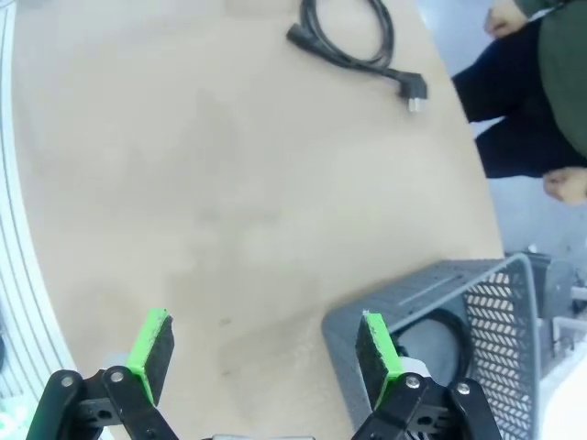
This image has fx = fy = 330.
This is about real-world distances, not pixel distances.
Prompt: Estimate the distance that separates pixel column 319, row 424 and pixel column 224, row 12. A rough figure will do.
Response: 0.53m

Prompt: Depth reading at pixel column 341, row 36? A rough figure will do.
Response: 0.39m

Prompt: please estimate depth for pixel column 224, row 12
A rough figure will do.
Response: 0.35m

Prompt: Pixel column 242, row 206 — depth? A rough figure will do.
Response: 0.35m

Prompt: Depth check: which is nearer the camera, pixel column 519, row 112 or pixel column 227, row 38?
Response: pixel column 227, row 38

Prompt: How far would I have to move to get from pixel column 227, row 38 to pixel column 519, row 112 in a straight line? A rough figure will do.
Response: 0.64m

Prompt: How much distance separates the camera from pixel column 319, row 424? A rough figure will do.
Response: 0.36m

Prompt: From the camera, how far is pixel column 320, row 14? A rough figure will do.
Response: 0.38m

